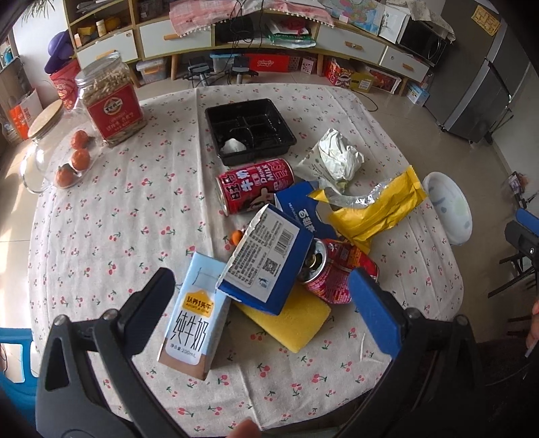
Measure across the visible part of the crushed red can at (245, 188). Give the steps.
Actual size ≈ 8.7 cm
Edges: (219, 195), (293, 176)
Size in pixels = √((293 - 219)² + (195 - 176)²) = 76 px
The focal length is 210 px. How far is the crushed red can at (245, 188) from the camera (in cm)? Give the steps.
Depth = focal length × actual size / size in pixels = 210 × 8.7 / 76 = 24.0 cm
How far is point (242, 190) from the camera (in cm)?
22.0
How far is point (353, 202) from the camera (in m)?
0.231
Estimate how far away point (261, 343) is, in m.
0.188
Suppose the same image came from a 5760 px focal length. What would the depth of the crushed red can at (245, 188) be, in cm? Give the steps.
Depth = focal length × actual size / size in pixels = 5760 × 8.7 / 76 = 659.4 cm
